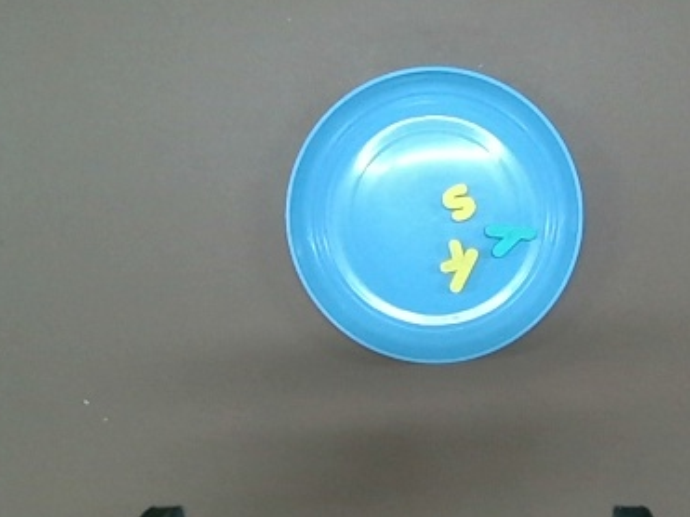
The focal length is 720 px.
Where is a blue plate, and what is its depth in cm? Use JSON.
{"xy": [434, 190], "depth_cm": 49.6}
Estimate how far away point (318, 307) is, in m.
0.483
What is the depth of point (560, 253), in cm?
49.0
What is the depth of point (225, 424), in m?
0.509
